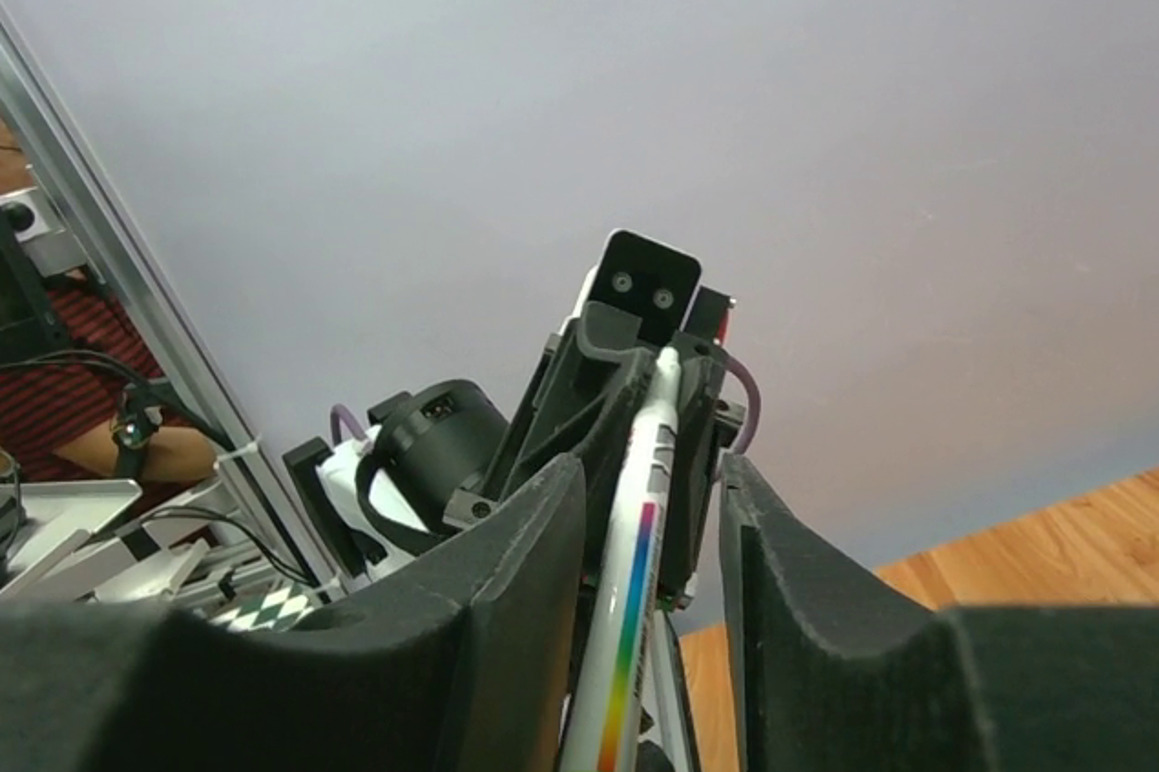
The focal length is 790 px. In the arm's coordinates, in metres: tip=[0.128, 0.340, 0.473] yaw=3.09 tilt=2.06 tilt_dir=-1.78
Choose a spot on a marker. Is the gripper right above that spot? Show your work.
Marker: at (595, 769)
Going straight down, the gripper lands at: (655, 485)
Gap right in the picture ≈ -0.009 m
Gap up in the picture ≈ -0.056 m
Picture right, in the arm's axes = (cos(yaw), sin(yaw)) = (cos(3.09), sin(3.09)) = (-0.999, 0.052)
Picture up, in the arm's axes = (-sin(yaw), cos(yaw)) = (-0.052, -0.999)
Move = gap right · picture right + gap up · picture up = -0.009 · (-0.999, 0.052) + (-0.056) · (-0.052, -0.999) = (0.012, 0.055) m
Goal = tip + move = (0.128, 0.340) + (0.012, 0.055) = (0.140, 0.395) m
Distance to move = √(0.012² + 0.055²) = 0.056 m
Lined up (within 0.02 m)? 0.056 ≥ 0.02, so no
